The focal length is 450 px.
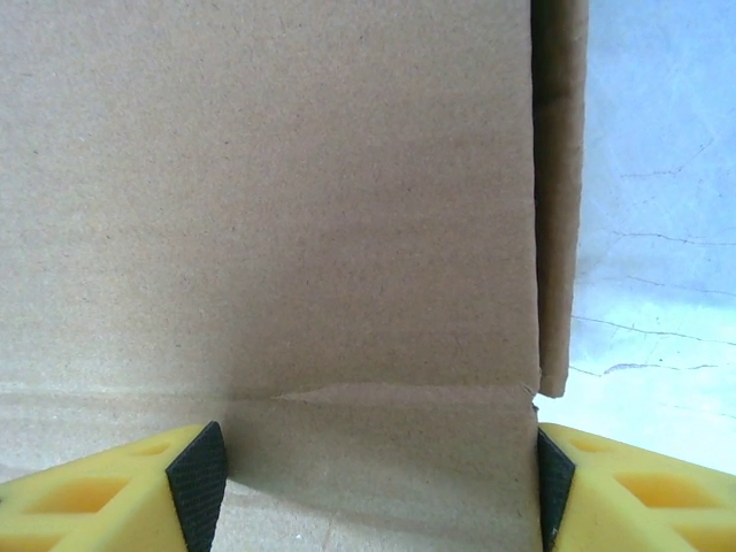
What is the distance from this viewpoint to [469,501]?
7.9cm

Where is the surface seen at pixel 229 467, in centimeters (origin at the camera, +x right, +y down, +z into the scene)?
(-2.7, 3.9, 9.3)

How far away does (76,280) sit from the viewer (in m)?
0.099

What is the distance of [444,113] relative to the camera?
7.0cm

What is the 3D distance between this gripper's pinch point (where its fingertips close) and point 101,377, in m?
0.061

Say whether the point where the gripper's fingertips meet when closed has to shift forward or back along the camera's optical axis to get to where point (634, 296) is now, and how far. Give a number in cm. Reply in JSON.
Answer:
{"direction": "forward", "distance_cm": 3.3}

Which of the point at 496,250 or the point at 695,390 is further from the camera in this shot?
the point at 695,390

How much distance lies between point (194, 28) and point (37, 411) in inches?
3.78

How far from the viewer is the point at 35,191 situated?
0.320 ft

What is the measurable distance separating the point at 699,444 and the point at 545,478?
0.276ft

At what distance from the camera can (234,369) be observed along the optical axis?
8.9cm

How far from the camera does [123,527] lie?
0.057 metres

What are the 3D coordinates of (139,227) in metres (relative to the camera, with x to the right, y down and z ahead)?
(-0.045, -0.010, 0.091)

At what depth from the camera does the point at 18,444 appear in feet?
0.373

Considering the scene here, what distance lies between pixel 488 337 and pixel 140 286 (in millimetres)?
69

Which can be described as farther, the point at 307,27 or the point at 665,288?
the point at 665,288

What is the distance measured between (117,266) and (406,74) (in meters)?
0.069

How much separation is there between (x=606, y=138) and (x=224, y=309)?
0.349 feet

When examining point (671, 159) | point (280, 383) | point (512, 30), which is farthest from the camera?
point (671, 159)

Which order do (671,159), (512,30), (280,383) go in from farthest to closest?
(671,159)
(280,383)
(512,30)

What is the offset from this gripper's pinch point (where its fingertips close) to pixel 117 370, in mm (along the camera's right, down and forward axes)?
(-55, -15, 5)

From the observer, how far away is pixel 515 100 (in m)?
0.067

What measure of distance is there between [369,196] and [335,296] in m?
0.019

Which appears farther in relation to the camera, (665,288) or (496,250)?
(665,288)

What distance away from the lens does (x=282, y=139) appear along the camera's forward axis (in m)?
0.079

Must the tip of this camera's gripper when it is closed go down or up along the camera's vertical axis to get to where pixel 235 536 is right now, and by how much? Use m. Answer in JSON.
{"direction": "down", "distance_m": 0.021}

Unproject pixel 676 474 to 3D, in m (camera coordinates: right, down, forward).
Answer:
(0.047, 0.029, 0.067)
